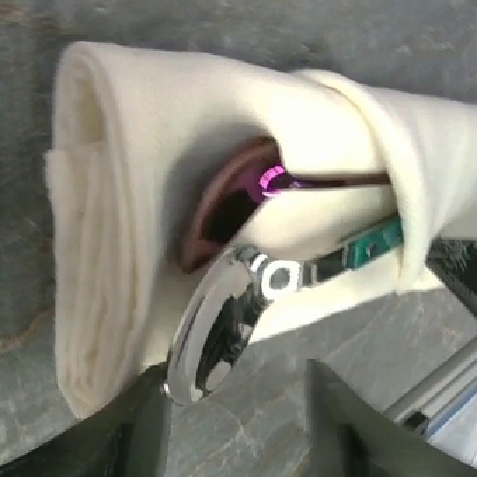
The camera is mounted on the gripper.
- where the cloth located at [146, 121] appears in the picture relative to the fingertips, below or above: above
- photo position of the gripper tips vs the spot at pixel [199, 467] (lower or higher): higher
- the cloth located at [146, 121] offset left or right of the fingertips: left by 1.9 cm
